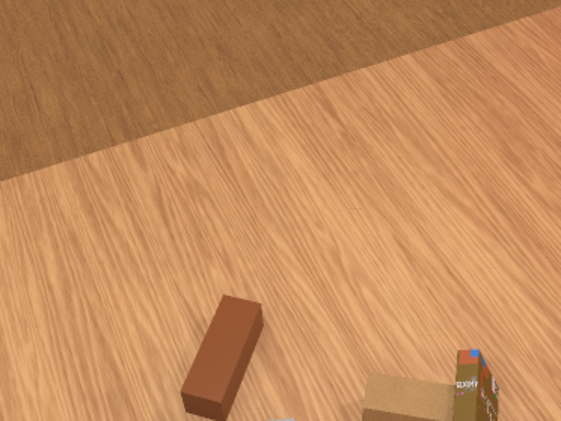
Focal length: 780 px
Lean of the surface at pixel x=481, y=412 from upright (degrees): 25 deg
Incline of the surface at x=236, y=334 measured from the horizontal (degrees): 0 deg
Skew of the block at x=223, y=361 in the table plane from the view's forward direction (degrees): 21 deg
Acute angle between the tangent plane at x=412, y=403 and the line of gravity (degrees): 90 deg
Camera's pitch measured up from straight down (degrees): 42 deg
